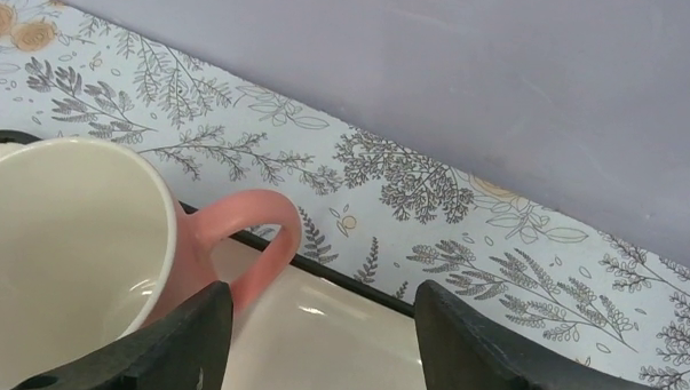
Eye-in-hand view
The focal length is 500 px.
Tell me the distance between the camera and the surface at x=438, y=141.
The camera is 271mm from the surface at x=438, y=141.
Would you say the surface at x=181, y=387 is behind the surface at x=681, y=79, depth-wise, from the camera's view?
no
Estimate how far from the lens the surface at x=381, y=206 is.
Its depth is about 264mm.
